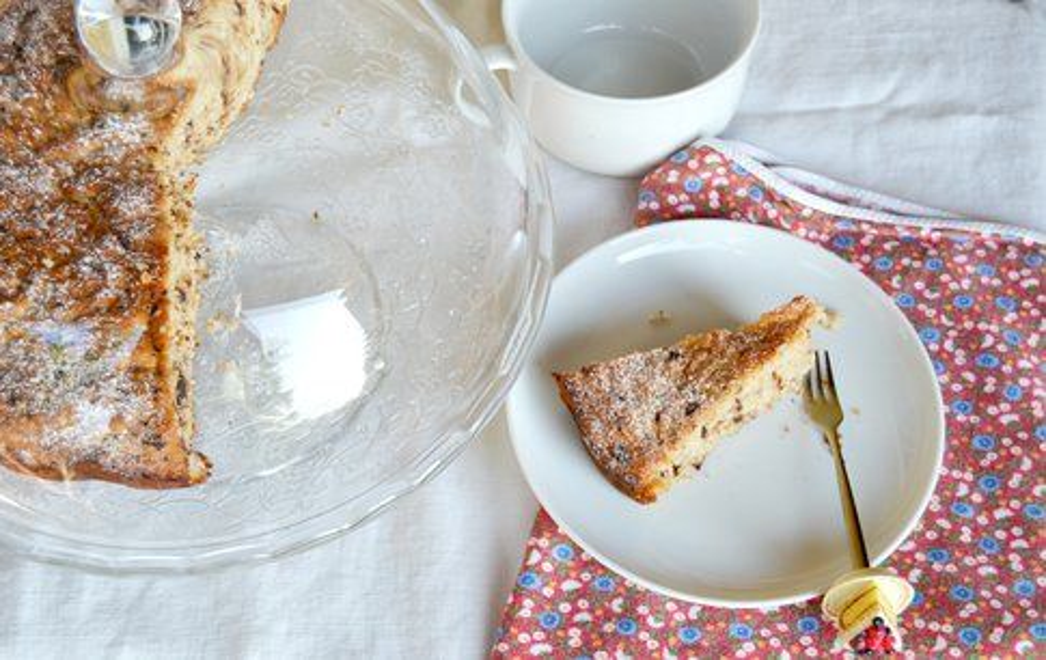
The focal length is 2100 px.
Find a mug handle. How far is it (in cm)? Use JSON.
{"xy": [492, 63], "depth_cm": 95.3}
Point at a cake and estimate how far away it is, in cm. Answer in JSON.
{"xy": [686, 397], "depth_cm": 90.6}
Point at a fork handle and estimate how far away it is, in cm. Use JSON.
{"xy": [848, 503], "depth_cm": 88.6}
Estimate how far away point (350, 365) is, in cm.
90.3
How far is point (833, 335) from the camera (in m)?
0.946
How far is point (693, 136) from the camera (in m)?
0.982
